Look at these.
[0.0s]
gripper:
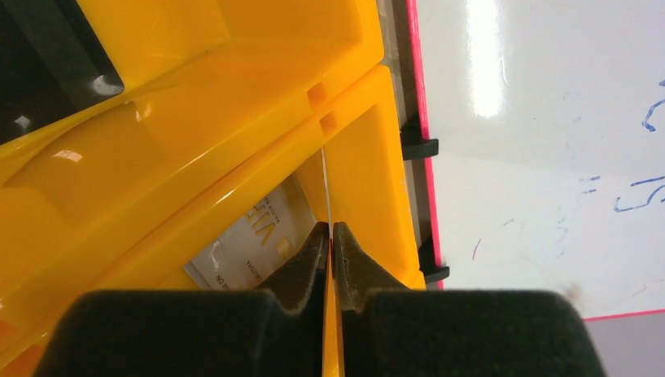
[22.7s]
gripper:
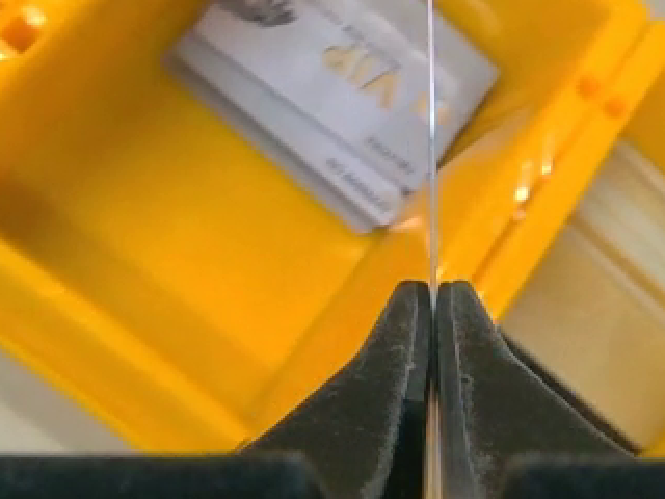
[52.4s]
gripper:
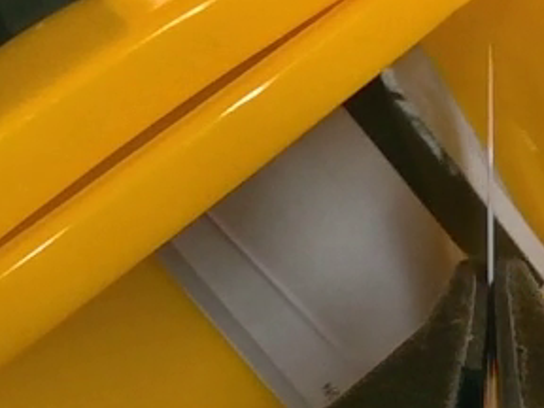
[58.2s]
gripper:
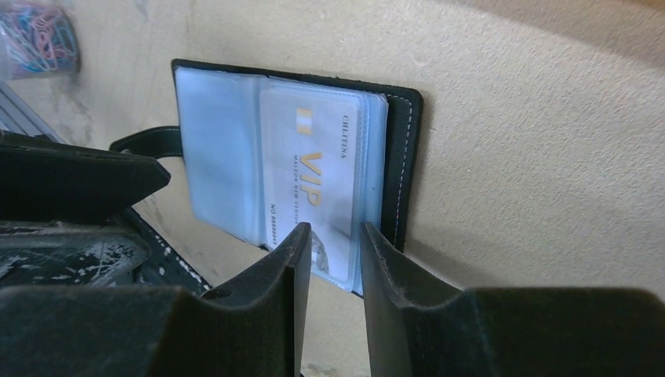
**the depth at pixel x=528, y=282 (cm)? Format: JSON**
{"answer_cm": 12.6}

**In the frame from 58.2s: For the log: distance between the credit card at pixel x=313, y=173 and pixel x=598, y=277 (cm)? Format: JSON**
{"answer_cm": 11.4}

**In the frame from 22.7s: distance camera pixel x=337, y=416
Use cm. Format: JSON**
{"answer_cm": 9.1}

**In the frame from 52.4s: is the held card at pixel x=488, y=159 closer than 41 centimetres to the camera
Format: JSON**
{"answer": true}

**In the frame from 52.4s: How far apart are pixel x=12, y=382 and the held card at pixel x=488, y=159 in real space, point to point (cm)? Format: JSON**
{"answer_cm": 11.2}

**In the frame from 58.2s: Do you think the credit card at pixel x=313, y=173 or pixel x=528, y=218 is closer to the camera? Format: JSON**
{"answer": "pixel x=528, y=218"}

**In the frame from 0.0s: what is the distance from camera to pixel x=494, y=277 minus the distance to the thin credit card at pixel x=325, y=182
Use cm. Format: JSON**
{"answer_cm": 18.5}

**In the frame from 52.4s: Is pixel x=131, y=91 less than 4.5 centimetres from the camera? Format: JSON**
{"answer": false}

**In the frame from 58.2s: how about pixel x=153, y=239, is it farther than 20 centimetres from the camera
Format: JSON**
{"answer": true}

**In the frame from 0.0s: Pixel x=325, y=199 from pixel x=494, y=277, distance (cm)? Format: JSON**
{"answer_cm": 25.9}

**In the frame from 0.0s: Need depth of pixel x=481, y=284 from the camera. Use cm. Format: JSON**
{"answer_cm": 37.4}

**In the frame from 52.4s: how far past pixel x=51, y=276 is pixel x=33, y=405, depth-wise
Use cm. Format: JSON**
{"answer_cm": 8.0}

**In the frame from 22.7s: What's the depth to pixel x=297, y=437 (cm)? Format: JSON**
{"answer_cm": 8.6}

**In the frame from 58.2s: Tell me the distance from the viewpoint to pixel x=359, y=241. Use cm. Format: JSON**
{"answer_cm": 15.6}

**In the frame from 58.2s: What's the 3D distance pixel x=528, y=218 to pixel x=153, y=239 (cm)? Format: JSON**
{"answer_cm": 29.3}

